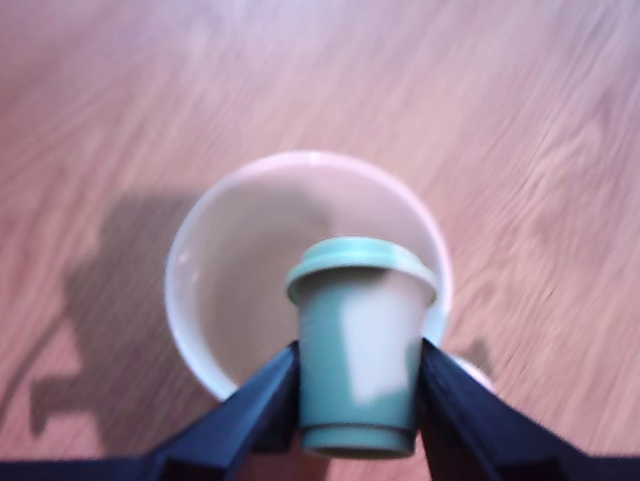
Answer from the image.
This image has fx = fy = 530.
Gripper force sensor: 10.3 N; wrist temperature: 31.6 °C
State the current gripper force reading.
The gripper force reading is 10.3 N.

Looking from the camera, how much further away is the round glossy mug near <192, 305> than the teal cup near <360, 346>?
~50 mm

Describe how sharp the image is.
The image is blurry and out of focus throughout.

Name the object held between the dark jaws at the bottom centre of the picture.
It is a small teal toy cup with a lid-like rim, resembling a takeaway coffee cup.

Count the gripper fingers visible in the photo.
There are two gripper fingers visible.

